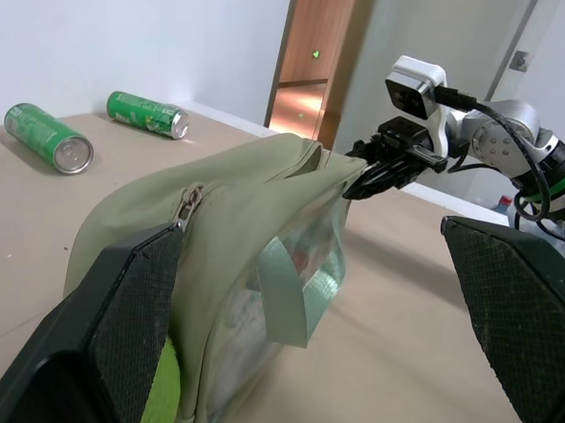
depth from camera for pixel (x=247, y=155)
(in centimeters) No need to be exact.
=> approx. 26 centimeters
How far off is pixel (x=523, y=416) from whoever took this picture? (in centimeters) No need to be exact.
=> approx. 7 centimeters
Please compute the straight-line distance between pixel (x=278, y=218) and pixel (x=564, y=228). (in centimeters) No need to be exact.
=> approx. 37 centimeters
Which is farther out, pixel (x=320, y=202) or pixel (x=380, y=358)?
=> pixel (x=380, y=358)
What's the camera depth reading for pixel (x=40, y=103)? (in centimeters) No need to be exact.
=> approx. 63 centimeters
